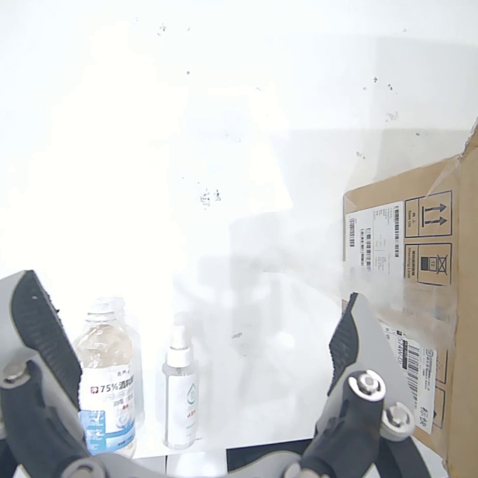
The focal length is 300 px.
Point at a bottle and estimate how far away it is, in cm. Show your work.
Position in the image: (179, 369)
Endpoints: (179, 326), (180, 449)
Span in pixels = √((180 - 179)² + (449 - 326)²) = 123 px
True span ≈ 14.0 cm
Distance from the camera = focal length × true span / span in pixels = 300 × 14.0 / 123 = 34.1 cm
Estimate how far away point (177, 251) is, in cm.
35.1
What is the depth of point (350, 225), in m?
0.34
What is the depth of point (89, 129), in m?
0.33
